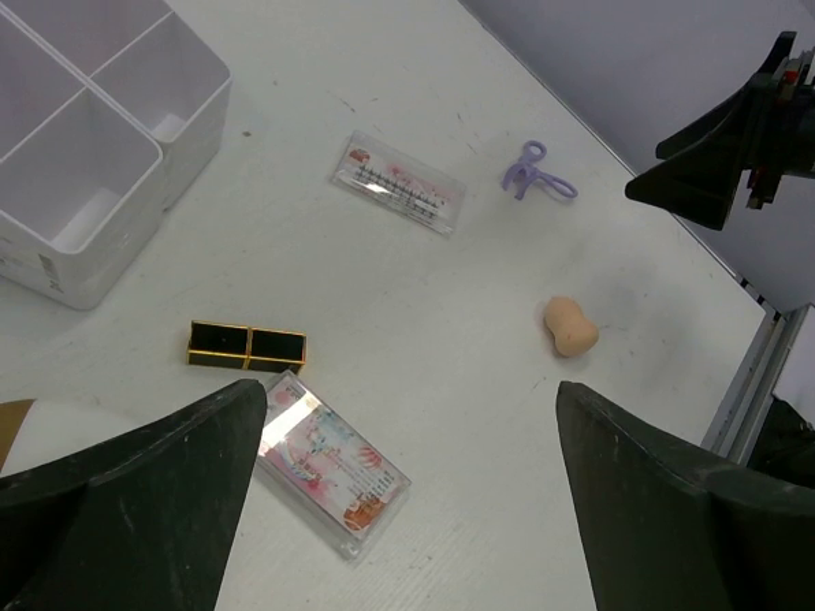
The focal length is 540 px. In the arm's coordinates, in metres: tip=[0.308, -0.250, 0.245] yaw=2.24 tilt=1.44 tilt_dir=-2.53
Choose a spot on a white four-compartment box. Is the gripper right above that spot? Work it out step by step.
White four-compartment box: at (82, 152)
Going straight down, the gripper lands at: (273, 536)
Gap right in the picture ≈ -0.158 m
Gap up in the picture ≈ 0.203 m
Picture right, in the arm's axes = (cos(yaw), sin(yaw)) = (cos(2.24), sin(2.24)) = (-0.620, 0.784)
Picture up, in the arm's axes = (-sin(yaw), cos(yaw)) = (-0.784, -0.620)
Move = gap right · picture right + gap up · picture up = -0.158 · (-0.620, 0.784) + 0.203 · (-0.784, -0.620) = (-0.061, -0.250) m
Target = tip + move = (0.308, -0.250) + (-0.061, -0.250) = (0.247, -0.500) m
Length of the move = √((-0.061)² + (-0.250)²) = 0.257 m
Lined up (within 0.02 m)? 0.257 ≥ 0.02, so no
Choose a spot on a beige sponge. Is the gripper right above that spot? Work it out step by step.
Beige sponge: at (570, 327)
Going straight down, the gripper lands at: (273, 536)
Gap right in the picture ≈ 0.221 m
Gap up in the picture ≈ 0.183 m
Picture right, in the arm's axes = (cos(yaw), sin(yaw)) = (cos(2.24), sin(2.24)) = (-0.620, 0.784)
Picture up, in the arm's axes = (-sin(yaw), cos(yaw)) = (-0.784, -0.620)
Move = gap right · picture right + gap up · picture up = 0.221 · (-0.620, 0.784) + 0.183 · (-0.784, -0.620) = (-0.280, 0.060) m
Target = tip + move = (0.308, -0.250) + (-0.280, 0.060) = (0.028, -0.190) m
Length of the move = √((-0.280)² + 0.060²) = 0.286 m
Lined up (within 0.02 m)? 0.286 ≥ 0.02, so no
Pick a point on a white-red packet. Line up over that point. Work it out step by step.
White-red packet: at (399, 182)
Going straight down, the gripper lands at: (273, 536)
Gap right in the picture ≈ 0.066 m
Gap up in the picture ≈ 0.316 m
Picture right, in the arm's axes = (cos(yaw), sin(yaw)) = (cos(2.24), sin(2.24)) = (-0.620, 0.784)
Picture up, in the arm's axes = (-sin(yaw), cos(yaw)) = (-0.784, -0.620)
Move = gap right · picture right + gap up · picture up = 0.066 · (-0.620, 0.784) + 0.316 · (-0.784, -0.620) = (-0.289, -0.144) m
Target = tip + move = (0.308, -0.250) + (-0.289, -0.144) = (0.019, -0.394) m
Length of the move = √((-0.289)² + (-0.144)²) = 0.323 m
Lined up before moving (within 0.02 m)? 0.323 ≥ 0.02, so no
